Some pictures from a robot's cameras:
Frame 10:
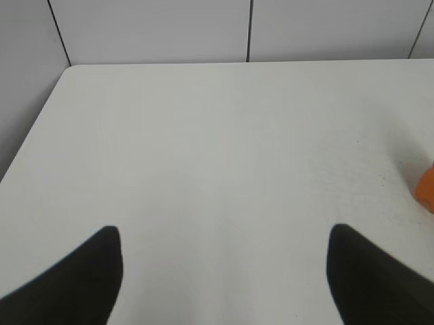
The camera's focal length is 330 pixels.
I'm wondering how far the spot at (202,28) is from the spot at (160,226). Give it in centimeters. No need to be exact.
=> 40 cm.
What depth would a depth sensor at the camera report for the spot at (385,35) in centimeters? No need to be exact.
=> 66 cm.
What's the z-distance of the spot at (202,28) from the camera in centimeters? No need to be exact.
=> 63 cm.
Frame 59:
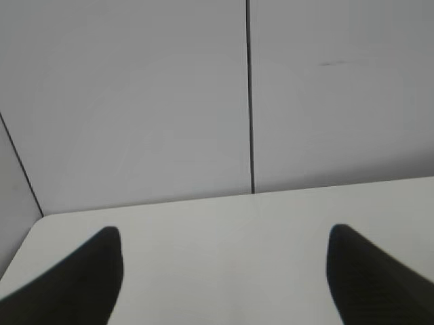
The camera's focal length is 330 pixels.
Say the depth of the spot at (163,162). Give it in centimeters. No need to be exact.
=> 56 cm.
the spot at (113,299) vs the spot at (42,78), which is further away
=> The spot at (42,78).
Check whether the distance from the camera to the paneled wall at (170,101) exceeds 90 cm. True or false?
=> False.
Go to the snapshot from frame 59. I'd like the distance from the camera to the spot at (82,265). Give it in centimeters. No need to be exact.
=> 9 cm.
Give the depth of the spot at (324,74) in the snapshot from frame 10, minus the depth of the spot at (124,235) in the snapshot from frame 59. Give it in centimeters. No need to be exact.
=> 16 cm.
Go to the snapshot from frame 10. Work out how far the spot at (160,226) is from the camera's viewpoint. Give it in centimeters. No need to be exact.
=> 38 cm.
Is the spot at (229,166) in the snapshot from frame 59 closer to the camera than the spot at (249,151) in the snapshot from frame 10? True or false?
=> False.
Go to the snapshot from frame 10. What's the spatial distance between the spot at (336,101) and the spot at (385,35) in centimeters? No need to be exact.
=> 21 cm.
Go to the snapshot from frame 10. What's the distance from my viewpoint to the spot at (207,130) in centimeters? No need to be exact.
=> 51 cm.
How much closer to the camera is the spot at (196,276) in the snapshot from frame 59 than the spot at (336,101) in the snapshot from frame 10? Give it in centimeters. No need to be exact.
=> 17 cm.
